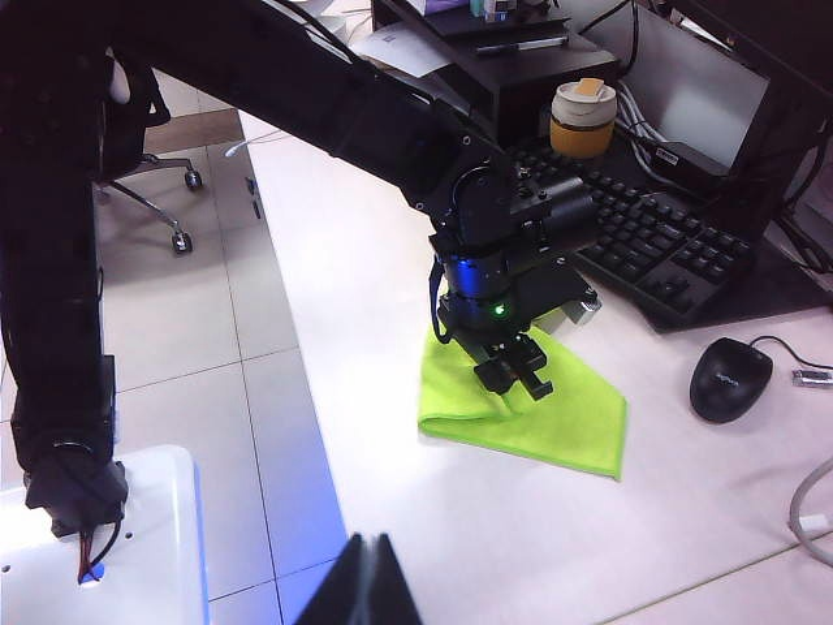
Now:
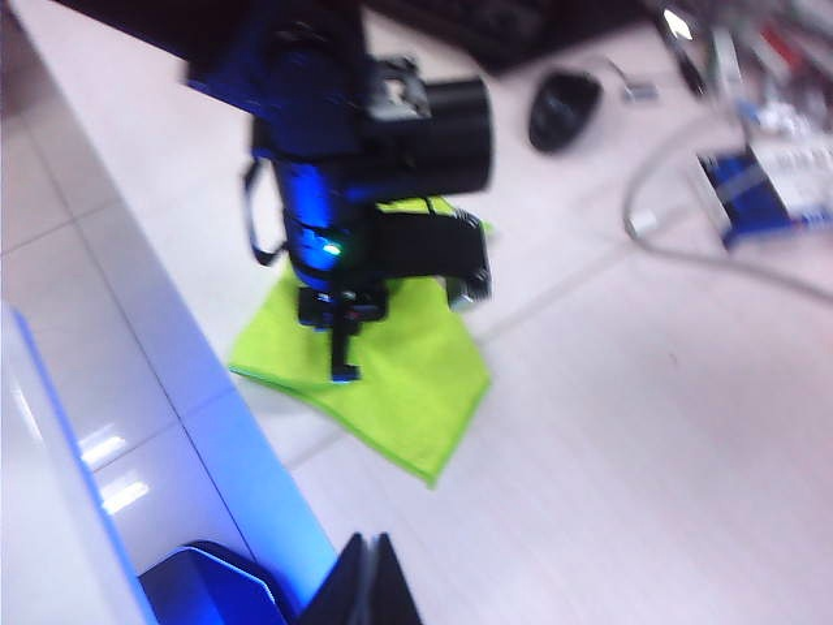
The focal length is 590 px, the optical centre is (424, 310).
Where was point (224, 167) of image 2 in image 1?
[398, 371]
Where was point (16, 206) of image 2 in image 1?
[200, 339]
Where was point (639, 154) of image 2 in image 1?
[811, 444]
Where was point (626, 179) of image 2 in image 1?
[795, 468]
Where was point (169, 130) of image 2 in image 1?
[360, 330]
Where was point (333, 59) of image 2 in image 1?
moved
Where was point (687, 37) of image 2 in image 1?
out of view
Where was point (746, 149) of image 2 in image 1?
out of view
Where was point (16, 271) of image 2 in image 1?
[182, 395]
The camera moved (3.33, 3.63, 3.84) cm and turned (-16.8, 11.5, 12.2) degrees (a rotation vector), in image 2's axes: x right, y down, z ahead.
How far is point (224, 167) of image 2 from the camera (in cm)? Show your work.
Same point in image 1: (398, 371)
Lens distortion: small
Without the rotation = (398, 371) rotated by (16.8, -11.5, -12.2) degrees = (271, 214)
Disparity in x = 271 - 224 = 47 px
Pixels from centre = 271 - 424 = -153 px
Depth = (focal length * move right - pixels from centre * move ahead) / disparity = (590 * 3.33 - (-153) * 3.84) / 47 = (1964.7 - (-587.52)) / 47 = 2552.22 / 47 = 54.3 cm
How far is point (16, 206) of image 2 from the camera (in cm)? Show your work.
Same point in image 1: (200, 339)
Lens distortion: small
Without the rotation = (200, 339) rotated by (16.8, -11.5, -12.2) degrees = (39, 225)
Disparity in x = 39 - 16 = 23 px
Pixels from centre = 39 - 424 = -385 px
Depth = (focal length * move right - pixels from centre * move ahead) / disparity = (590 * 3.33 - (-385) * 3.84) / 23 = (1964.7 - (-1478.4)) / 23 = 3443.1 / 23 = 149.7 cm
